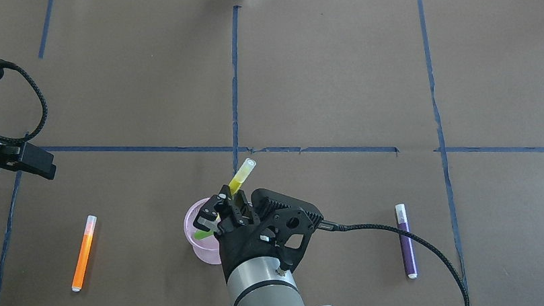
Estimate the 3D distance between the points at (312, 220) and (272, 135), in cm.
41.6
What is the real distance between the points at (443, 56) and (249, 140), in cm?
45.0
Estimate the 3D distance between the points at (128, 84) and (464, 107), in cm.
67.3
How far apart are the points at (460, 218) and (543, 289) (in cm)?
17.7
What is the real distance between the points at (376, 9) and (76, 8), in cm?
64.5
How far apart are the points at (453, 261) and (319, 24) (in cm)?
55.7
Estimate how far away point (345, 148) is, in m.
0.898
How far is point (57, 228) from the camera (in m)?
0.837
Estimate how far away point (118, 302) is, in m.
0.792
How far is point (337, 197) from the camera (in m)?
0.863
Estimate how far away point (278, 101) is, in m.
0.935
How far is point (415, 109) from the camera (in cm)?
93.4
